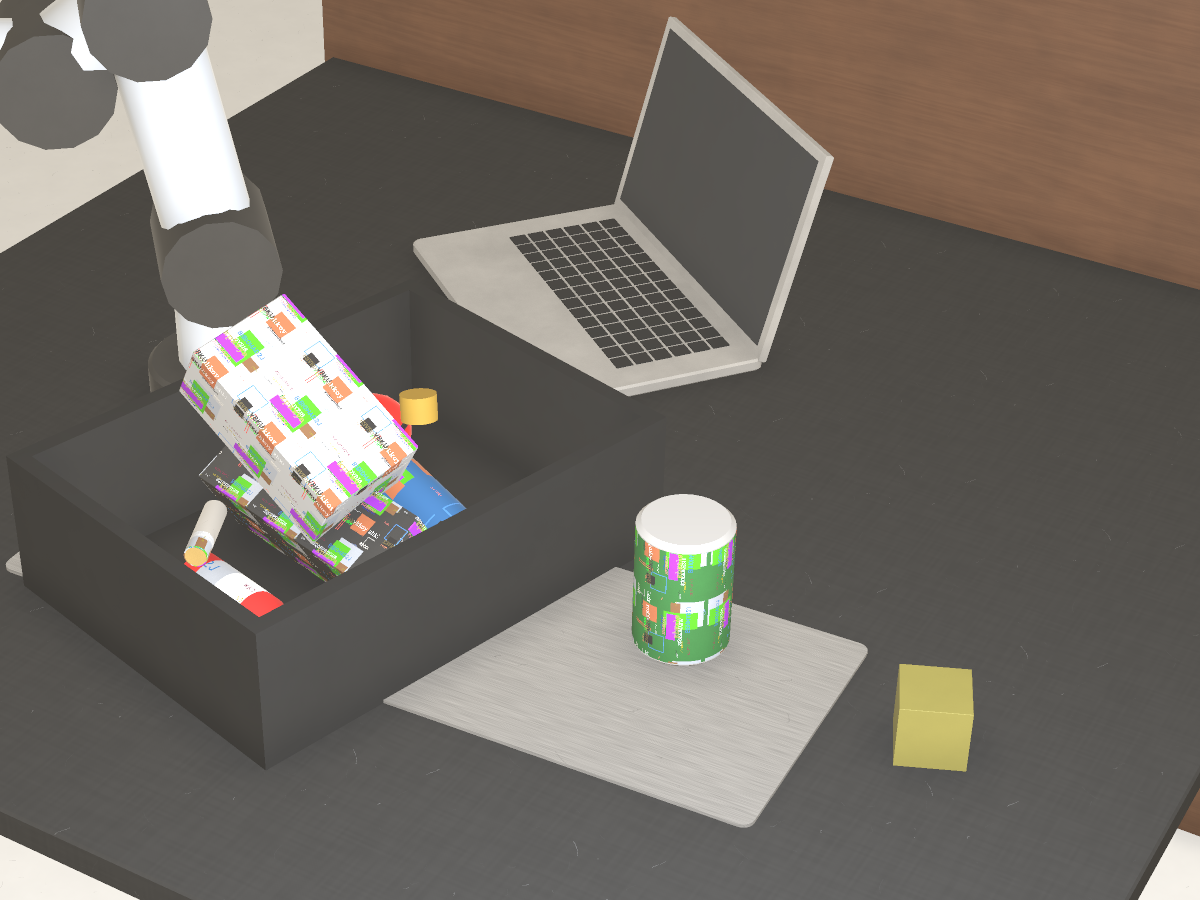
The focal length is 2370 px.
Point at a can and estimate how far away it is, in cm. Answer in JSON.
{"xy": [683, 579], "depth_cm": 171.3}
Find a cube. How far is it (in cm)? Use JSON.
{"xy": [933, 717], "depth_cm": 164.9}
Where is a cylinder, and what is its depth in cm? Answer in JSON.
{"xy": [418, 406], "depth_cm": 186.7}
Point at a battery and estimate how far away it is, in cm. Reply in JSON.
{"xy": [205, 533], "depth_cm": 178.8}
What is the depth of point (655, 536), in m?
1.71
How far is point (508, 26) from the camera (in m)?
2.54
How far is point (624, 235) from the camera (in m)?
2.31
